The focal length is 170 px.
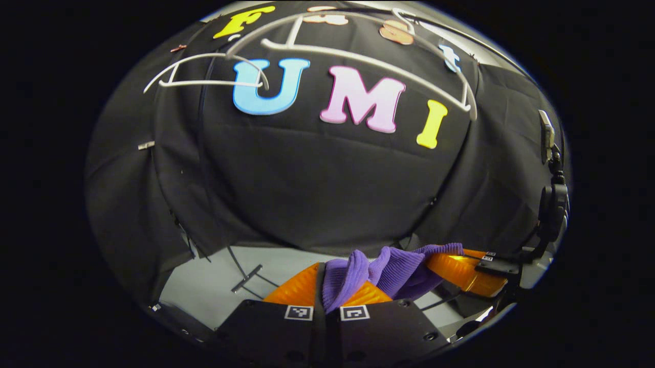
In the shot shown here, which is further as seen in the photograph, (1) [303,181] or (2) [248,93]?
(1) [303,181]

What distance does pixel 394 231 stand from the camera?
3.494ft

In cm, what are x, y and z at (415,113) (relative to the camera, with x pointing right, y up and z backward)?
(42.1, 39.3, -62.3)

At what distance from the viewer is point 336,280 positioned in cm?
10.0

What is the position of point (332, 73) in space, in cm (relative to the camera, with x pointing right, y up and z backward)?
(2.3, 51.9, -51.5)

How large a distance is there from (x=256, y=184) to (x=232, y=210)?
0.256m

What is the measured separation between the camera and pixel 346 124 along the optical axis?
25.06 inches

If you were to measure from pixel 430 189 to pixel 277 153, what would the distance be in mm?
906

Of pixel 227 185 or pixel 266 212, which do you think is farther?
pixel 266 212

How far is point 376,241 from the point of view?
1.090 meters

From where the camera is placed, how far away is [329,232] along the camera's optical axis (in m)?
0.957

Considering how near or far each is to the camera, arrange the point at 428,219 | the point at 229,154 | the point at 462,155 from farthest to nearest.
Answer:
the point at 428,219, the point at 462,155, the point at 229,154

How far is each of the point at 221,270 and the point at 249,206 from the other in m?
0.561

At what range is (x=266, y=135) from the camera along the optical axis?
62.4cm

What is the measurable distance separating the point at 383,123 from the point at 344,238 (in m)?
0.804

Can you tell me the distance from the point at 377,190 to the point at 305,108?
0.570 meters

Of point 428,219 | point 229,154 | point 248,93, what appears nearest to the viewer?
point 248,93

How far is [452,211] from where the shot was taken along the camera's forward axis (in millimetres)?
867

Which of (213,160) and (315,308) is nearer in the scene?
(315,308)

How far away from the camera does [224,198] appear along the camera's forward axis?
752mm

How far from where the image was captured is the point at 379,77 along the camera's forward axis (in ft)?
1.748

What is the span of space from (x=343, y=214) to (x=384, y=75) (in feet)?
2.740

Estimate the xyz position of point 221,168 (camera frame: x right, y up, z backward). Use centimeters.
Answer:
(-51.0, 9.9, -66.9)
